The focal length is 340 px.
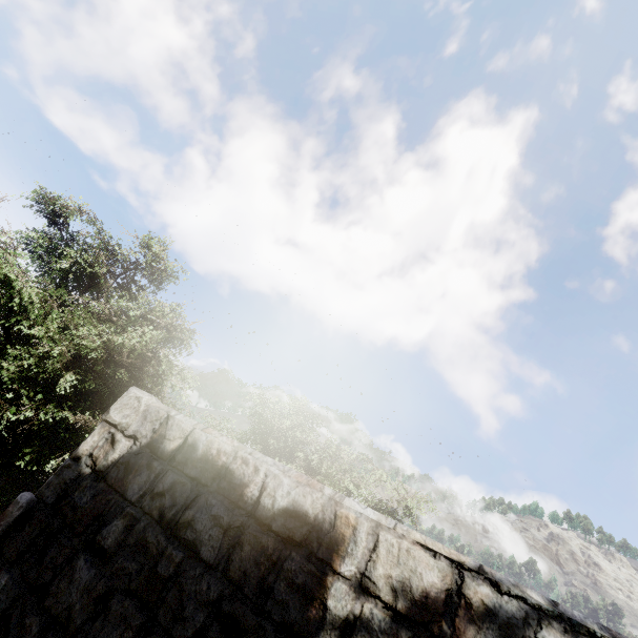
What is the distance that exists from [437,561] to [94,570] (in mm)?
2662

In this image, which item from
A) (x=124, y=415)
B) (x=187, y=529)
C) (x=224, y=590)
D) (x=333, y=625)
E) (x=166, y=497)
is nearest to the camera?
(x=333, y=625)

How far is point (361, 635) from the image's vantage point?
82.4 inches

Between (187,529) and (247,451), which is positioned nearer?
(187,529)

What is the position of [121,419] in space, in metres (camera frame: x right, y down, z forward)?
(-2.13, 1.09, 3.66)

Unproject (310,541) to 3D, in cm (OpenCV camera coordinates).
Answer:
(-6, 165, 250)

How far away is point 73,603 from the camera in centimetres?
260

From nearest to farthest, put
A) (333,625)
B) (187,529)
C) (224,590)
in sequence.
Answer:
(333,625) < (224,590) < (187,529)

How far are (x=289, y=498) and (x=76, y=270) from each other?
775 cm

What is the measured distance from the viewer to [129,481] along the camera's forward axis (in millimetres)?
3184

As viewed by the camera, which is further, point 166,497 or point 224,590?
point 166,497

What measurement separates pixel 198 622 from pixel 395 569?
4.61ft

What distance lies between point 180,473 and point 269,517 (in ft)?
3.28

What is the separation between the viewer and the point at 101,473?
10.9 ft

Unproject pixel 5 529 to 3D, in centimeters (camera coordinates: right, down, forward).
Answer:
(-283, 191, 310)

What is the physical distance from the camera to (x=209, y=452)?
10.5 ft

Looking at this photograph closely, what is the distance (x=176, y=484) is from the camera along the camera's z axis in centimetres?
306

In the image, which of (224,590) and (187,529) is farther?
(187,529)

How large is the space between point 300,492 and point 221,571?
2.51ft

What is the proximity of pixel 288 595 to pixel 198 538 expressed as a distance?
0.86 m

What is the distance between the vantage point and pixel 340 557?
7.84 feet

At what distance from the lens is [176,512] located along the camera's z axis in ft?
9.47

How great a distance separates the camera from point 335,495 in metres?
2.70
